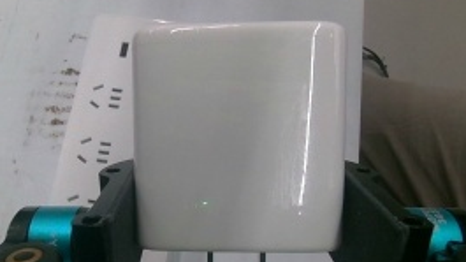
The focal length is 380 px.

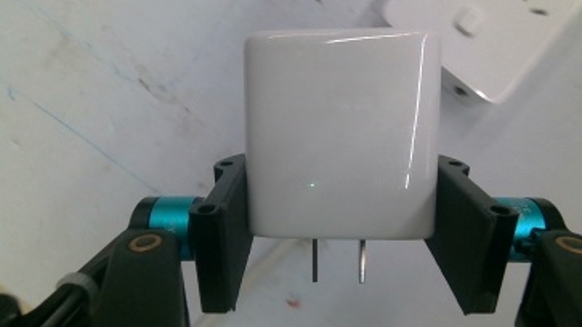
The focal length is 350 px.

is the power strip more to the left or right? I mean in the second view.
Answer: right
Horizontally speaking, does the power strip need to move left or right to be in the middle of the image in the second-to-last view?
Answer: right
